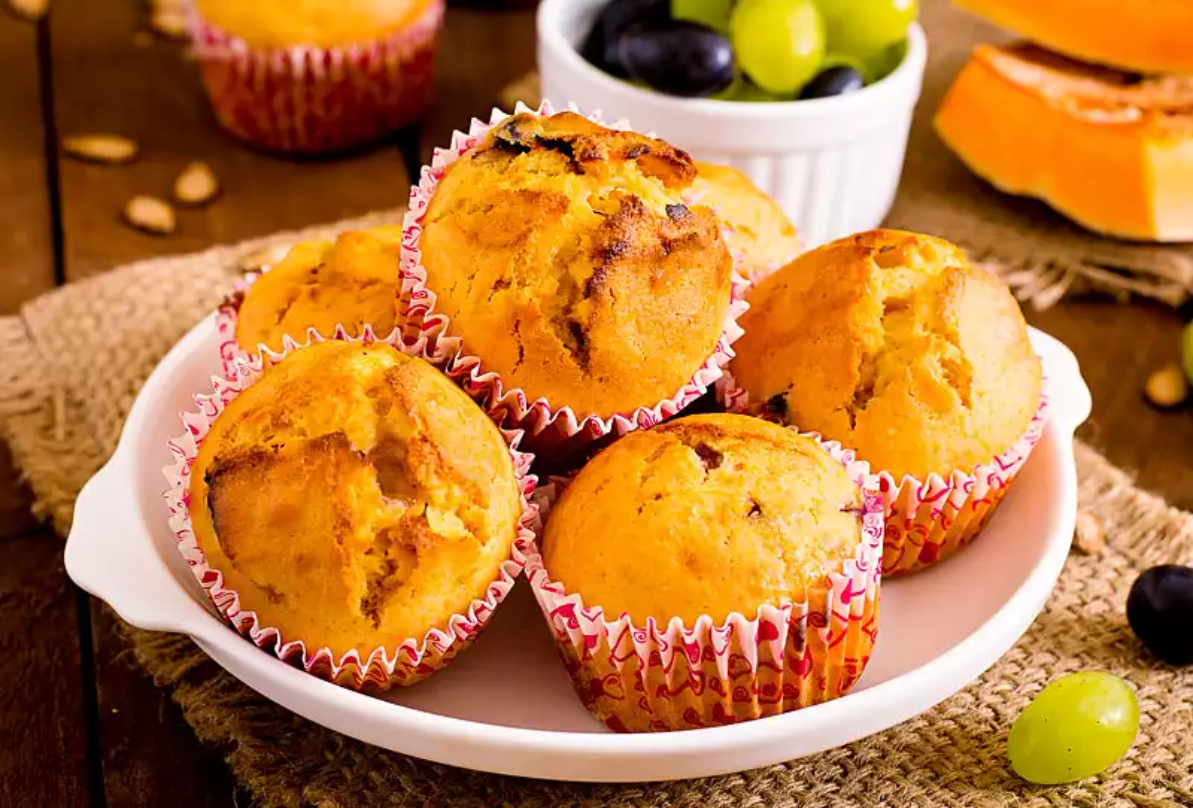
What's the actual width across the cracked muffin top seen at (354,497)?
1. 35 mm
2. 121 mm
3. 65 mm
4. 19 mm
3.
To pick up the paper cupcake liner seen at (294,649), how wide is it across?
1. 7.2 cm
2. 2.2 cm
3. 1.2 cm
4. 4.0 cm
1.
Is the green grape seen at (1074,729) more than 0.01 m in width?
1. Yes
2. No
1.
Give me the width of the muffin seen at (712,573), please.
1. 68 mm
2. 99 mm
1.
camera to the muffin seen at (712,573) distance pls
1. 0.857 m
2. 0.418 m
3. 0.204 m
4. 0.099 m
2.
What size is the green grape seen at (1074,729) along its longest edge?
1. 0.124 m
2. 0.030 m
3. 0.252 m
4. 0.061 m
2.
